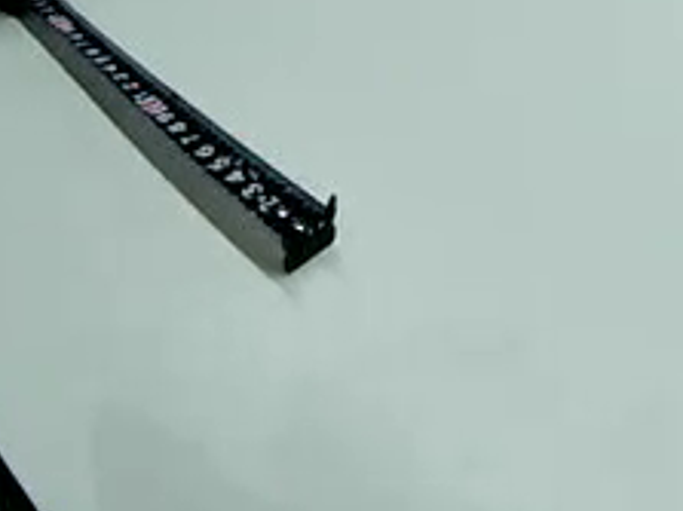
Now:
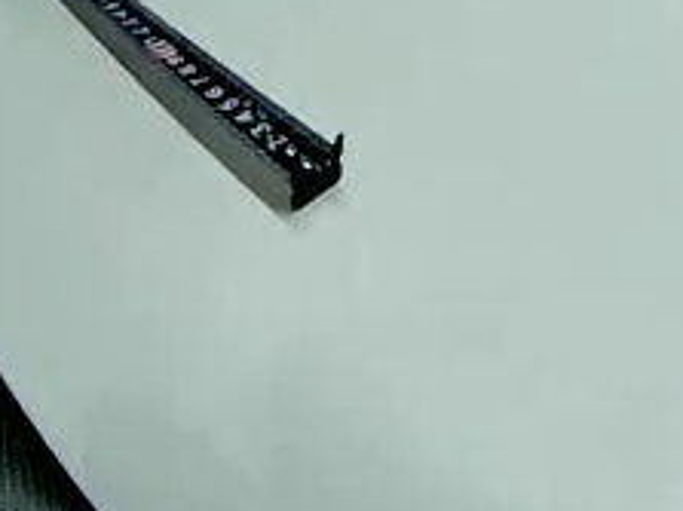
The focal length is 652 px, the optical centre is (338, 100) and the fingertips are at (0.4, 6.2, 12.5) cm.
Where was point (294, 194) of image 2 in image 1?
[287, 257]
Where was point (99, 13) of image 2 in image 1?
[89, 66]
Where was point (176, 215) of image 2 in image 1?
[166, 277]
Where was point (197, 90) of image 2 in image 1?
[187, 148]
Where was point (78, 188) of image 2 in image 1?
[66, 247]
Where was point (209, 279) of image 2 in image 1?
[201, 343]
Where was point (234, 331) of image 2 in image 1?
[226, 396]
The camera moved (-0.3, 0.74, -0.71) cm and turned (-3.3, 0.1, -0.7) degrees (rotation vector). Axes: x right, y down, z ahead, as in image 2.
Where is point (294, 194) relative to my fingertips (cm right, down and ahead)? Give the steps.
In image 1: (287, 257)
Lens distortion: too large to triangulate
Depth by eye ≈ 23.3 cm
Right of the camera = (x - centre x) × depth / focal length = (294 - 338) × 23.3 / 652 = -1.6 cm
Down from the camera = (y - centre y) × depth / focal length = (194 - 100) × 23.3 / 652 = 3.4 cm
From the fingertips = (right, down, depth) - fingertips = (-1.6, 3.4, 23.3) - (0.4, 6.2, 12.5) = (-2.0, -2.8, 10.8) cm
Is that point where the fingertips would close? no
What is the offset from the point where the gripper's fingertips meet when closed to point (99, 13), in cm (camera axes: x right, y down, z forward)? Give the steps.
In image 1: (89, 66)
Lens distortion: large, but it mostly cancels out here
With the camera's turn undone = (89, 66) rotated by (3.3, -0.1, 0.7) degrees = (87, 25)
Disparity in x = 87 - 99 = -12 px
Pixels from centre = 87 - 338 = -251 px
Depth = (focal length × move right - pixels from centre × move ahead) / disparity = (652 × (-0.3) - (-251) × (-0.71)) / (-12) = (-195.6 - 178.21) / (-12) = -373.81 / (-12) = 31.2 cm
Right of the camera ≈ -12.1 cm
Down from the camera ≈ -4.4 cm
From the fingertips = (right, down, depth) - fingertips = (-12.1, -4.4, 31.2) - (0.4, 6.2, 12.5) = (-12.5, -10.6, 18.7) cm
Is that point where the fingertips would close? no
